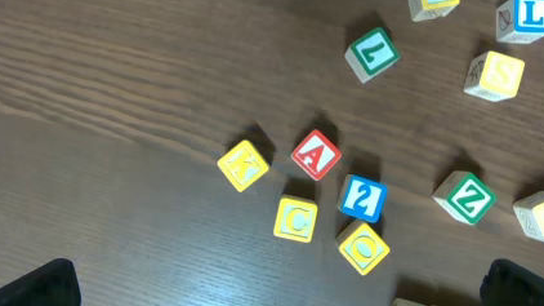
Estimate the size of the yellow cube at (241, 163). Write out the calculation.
Physical size: about 3.0 cm
Edges: (230, 150), (255, 180)
Apparent size = sqrt((255 - 230)^2 + (180 - 150)^2) = 39 px
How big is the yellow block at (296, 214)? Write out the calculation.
Physical size: about 3.2 cm
Edges: (292, 240), (300, 199)
Apparent size = sqrt((300 - 292)^2 + (240 - 199)^2) = 42 px
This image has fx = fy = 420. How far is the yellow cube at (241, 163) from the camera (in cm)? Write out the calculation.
Depth = focal length * physical size / apparent size = 420 * 3.0 / 39 = 32.3 cm
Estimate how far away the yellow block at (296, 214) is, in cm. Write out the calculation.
Depth = focal length * physical size / apparent size = 420 * 3.2 / 42 = 32.0 cm
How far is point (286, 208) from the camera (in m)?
0.324
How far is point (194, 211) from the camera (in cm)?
35.6
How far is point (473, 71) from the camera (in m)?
0.346
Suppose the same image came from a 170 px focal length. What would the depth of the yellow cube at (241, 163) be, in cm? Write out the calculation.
Depth = focal length * physical size / apparent size = 170 * 3.0 / 39 = 13.1 cm
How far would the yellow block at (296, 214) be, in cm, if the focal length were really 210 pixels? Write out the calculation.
Depth = focal length * physical size / apparent size = 210 * 3.2 / 42 = 16.0 cm
